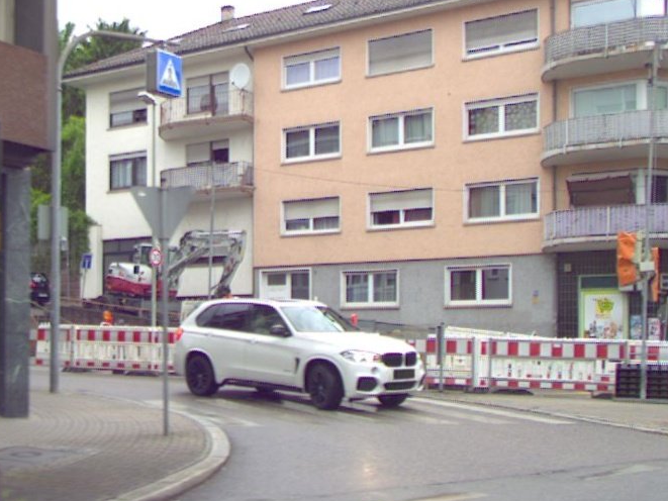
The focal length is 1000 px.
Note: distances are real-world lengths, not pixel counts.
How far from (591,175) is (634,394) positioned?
1549 centimetres

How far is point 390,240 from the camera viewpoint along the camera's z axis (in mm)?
37635

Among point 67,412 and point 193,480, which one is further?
point 67,412

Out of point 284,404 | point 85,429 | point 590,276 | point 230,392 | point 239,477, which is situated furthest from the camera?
point 590,276

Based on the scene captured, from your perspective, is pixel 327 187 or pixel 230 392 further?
pixel 327 187

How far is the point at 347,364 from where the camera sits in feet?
52.4

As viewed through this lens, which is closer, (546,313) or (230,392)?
(230,392)

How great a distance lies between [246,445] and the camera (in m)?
11.4

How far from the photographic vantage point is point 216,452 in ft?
34.3

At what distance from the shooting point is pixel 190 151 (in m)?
42.3

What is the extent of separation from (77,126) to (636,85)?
25.8 meters

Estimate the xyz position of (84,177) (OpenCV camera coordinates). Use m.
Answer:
(-11.47, -3.31, 45.50)

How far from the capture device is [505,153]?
36996 mm

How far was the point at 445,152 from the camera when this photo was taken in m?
37.0

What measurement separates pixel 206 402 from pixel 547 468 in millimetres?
7110

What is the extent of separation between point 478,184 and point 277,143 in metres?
8.00

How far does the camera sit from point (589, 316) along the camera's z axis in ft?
113

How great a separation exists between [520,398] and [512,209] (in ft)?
58.7

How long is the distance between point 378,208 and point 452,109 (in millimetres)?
4372

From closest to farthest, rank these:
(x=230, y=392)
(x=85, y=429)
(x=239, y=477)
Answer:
(x=239, y=477) → (x=85, y=429) → (x=230, y=392)

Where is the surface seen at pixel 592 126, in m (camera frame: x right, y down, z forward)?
(7.71, -3.61, 33.53)

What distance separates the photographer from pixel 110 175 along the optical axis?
4415 cm

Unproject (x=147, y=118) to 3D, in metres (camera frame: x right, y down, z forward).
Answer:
(-8.06, -5.53, 43.23)
